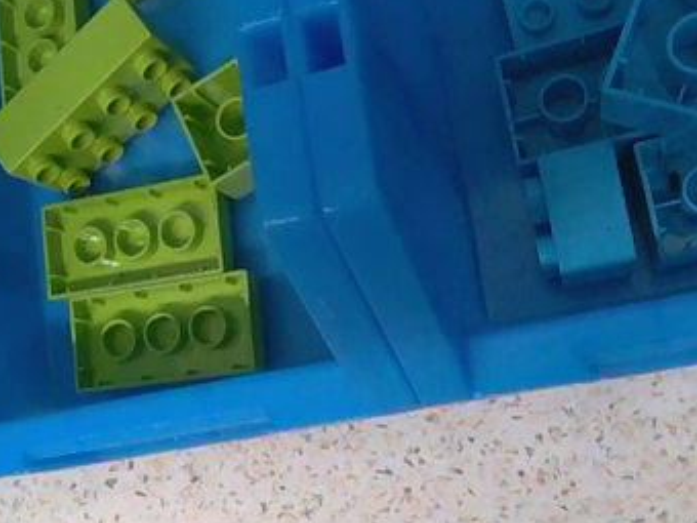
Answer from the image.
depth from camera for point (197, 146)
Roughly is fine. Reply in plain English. Its depth is about 25 centimeters.
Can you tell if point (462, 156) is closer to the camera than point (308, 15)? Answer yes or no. No
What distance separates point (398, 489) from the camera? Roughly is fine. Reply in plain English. It's roughly 24 centimeters from the lens.
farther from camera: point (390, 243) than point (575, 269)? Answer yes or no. No
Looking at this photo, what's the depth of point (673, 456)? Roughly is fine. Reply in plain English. Roughly 22 centimeters from the viewpoint.
